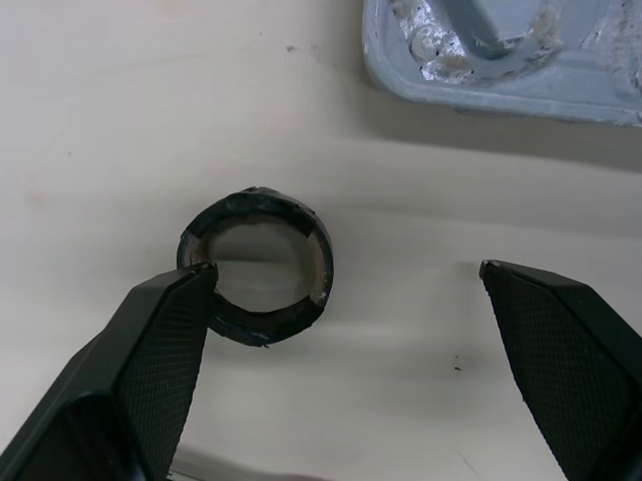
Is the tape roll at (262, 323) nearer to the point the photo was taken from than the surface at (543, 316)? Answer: nope
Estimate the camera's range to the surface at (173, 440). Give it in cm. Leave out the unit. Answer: 7.4
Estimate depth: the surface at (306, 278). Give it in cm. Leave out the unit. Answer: 11.2
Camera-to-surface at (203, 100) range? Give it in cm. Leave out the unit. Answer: 10.6
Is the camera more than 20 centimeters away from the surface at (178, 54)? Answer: nope
